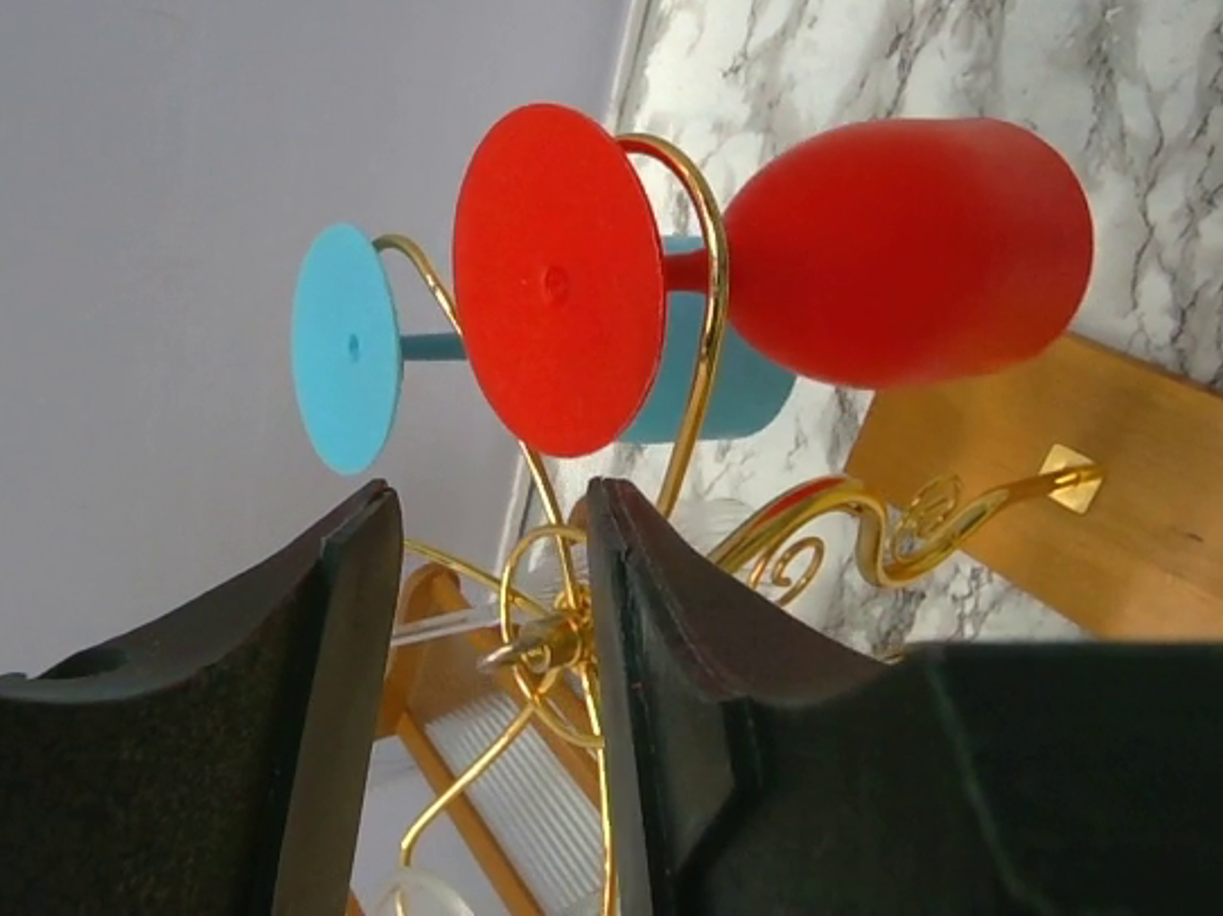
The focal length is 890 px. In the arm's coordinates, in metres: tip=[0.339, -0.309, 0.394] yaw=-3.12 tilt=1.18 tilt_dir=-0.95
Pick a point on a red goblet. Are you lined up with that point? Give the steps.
Red goblet: pixel (912, 251)
Where the gripper would land if lowered vertically: (1207, 425)
Gap right in the image ≈ 0.004 m
Gap up in the image ≈ 0.052 m
Image right, in the arm's axes = (cos(yaw), sin(yaw)) = (cos(-3.12), sin(-3.12)) = (-1.000, -0.022)
Image up, in the arm's axes = (-sin(yaw), cos(yaw)) = (0.022, -1.000)
Move = gap right · image right + gap up · image up = 0.004 · (-1.000, -0.022) + 0.052 · (0.022, -1.000) = (-0.003, -0.052) m
Target = tip + move = (0.339, -0.309) + (-0.003, -0.052) = (0.336, -0.361) m
Length of the move = √((-0.003)² + (-0.052)²) = 0.052 m
Lined up (within 0.02 m)? 0.052 ≥ 0.02, so no
